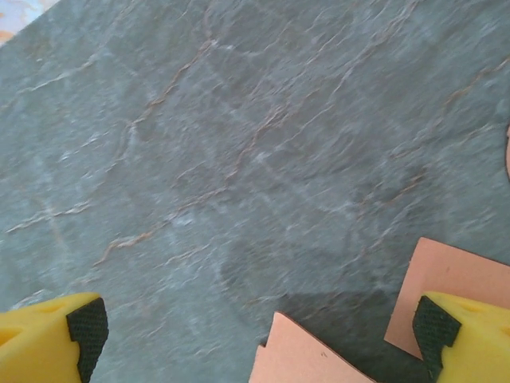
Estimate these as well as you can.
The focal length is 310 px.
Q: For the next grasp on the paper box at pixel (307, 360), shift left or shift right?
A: right
